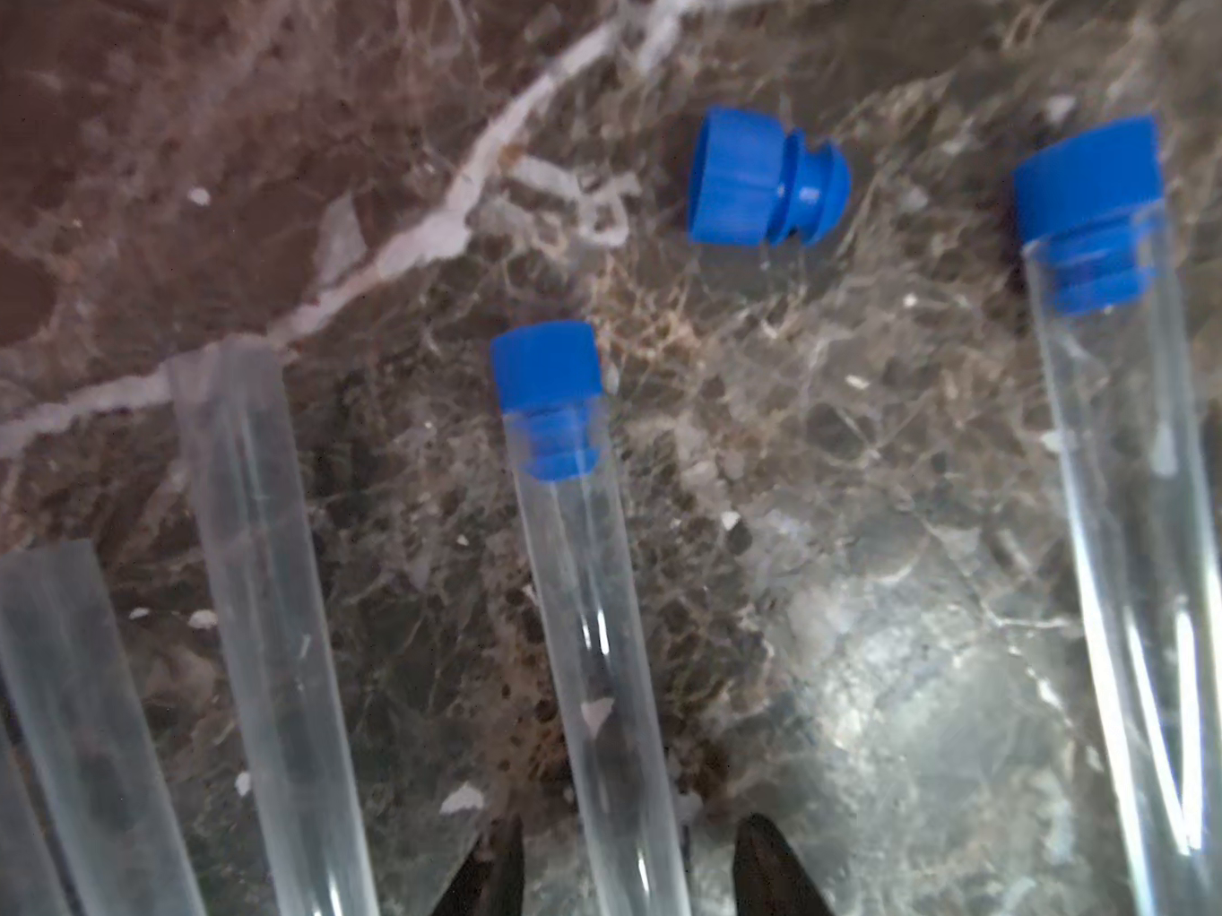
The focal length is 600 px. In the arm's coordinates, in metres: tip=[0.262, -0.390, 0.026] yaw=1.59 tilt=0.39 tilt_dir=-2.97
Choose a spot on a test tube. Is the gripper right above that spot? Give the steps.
Test tube: pixel (603, 688)
Where the gripper would land: (623, 808)
Gap right in the picture ≈ -0.004 m
Gap up in the picture ≈ 0.020 m
Picture right, in the arm's axes = (cos(yaw), sin(yaw)) = (cos(1.59), sin(1.59)) = (-0.019, 1.000)
Picture up, in the arm's axes = (-sin(yaw), cos(yaw)) = (-1.000, -0.019)
Move = gap right × picture right + gap up × picture up = -0.004 × (-0.019, 1.000) + 0.020 × (-1.000, -0.019) = (-0.020, -0.004) m
New position = tip + move = (0.262, -0.390) + (-0.020, -0.004) = (0.242, -0.394) m
Distance to move = √((-0.020)² + (-0.004)²) = 0.02040 m
Lined up (within 0.02 m)? 0.02040 ≥ 0.02, so no
